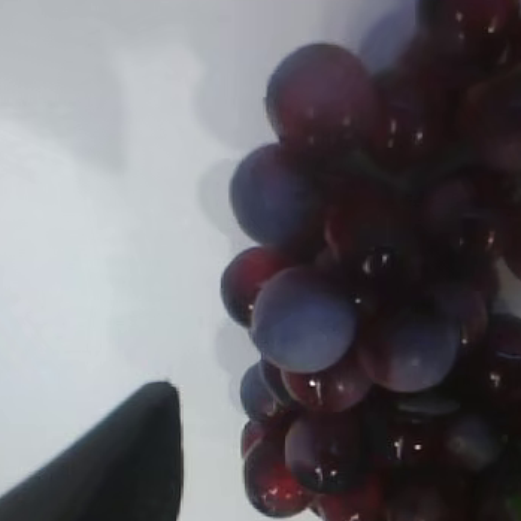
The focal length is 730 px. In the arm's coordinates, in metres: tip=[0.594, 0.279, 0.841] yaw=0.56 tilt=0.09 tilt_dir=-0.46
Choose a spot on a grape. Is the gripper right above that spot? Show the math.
Grape: at (305, 320)
Going straight down, the gripper lands at: (374, 393)
Error right in the image ≈ -0.012 m
Error up in the image ≈ 0.017 m
Image right, in the arm's axes = (cos(yaw), sin(yaw)) = (cos(0.56), sin(0.56)) = (0.847, 0.531)
Image up, in the arm's axes = (-sin(yaw), cos(yaw)) = (-0.531, 0.847)
Move = error right × image right + error up × image up = -0.012 × (0.847, 0.531) + 0.017 × (-0.531, 0.847) = (-0.019, 0.008) m
Target = tip + move = (0.594, 0.279) + (-0.019, 0.008) = (0.575, 0.287) m
Length of the move = √((-0.019)² + 0.008²) = 0.021 m
Lined up (within 0.02 m)? 0.021 ≥ 0.02, so no
